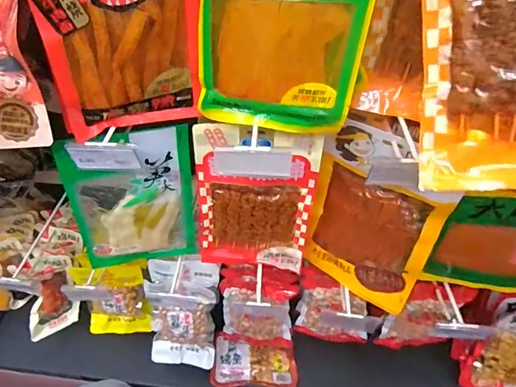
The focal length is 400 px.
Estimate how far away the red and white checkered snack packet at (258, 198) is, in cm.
58.4
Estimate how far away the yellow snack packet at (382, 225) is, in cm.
56.1
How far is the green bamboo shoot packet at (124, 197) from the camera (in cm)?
58.2
